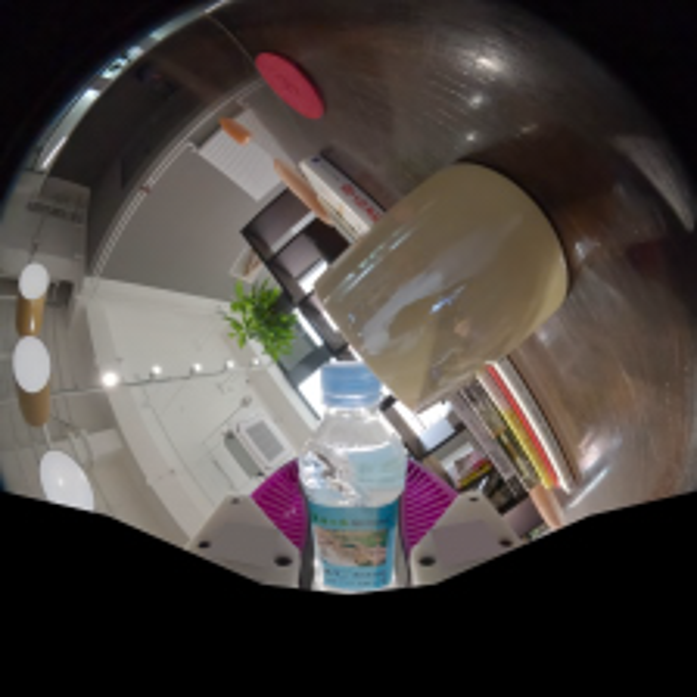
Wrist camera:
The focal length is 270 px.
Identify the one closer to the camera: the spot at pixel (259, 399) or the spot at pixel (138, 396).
The spot at pixel (138, 396) is closer to the camera.
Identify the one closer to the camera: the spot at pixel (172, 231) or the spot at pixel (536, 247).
The spot at pixel (536, 247) is closer to the camera.
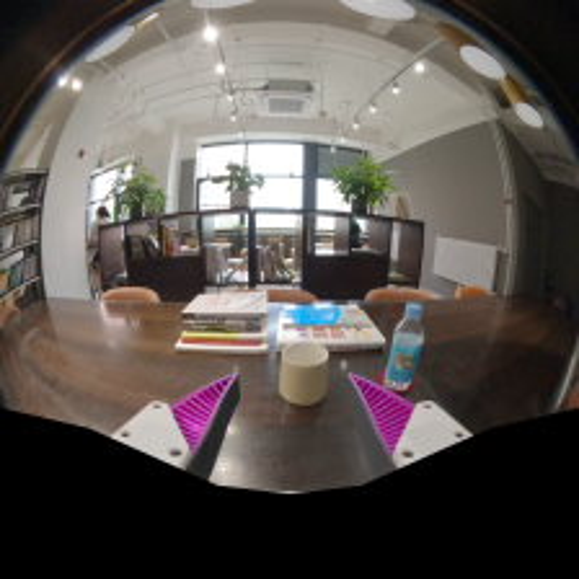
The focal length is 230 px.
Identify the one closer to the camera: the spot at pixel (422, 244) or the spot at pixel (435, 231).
The spot at pixel (422, 244) is closer to the camera.
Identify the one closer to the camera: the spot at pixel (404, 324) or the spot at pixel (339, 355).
The spot at pixel (404, 324) is closer to the camera.
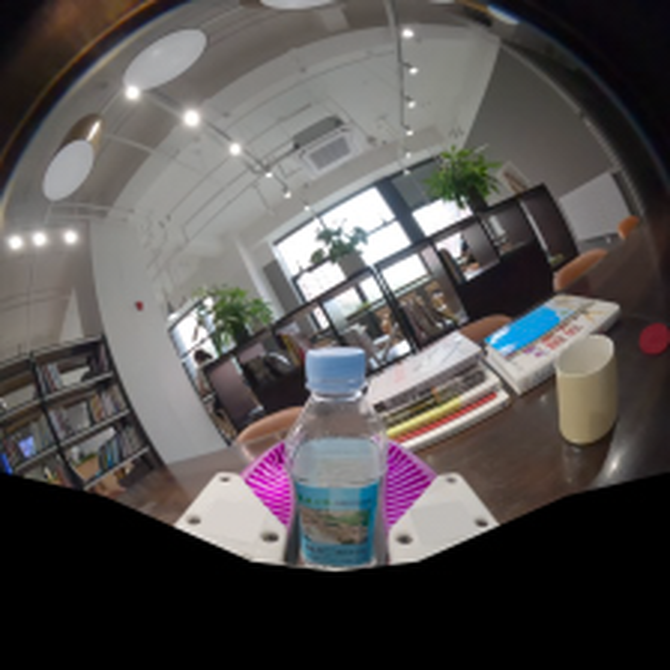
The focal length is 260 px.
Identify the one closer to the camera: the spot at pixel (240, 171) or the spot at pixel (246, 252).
The spot at pixel (240, 171) is closer to the camera.
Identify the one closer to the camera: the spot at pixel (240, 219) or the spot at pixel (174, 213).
The spot at pixel (174, 213) is closer to the camera.
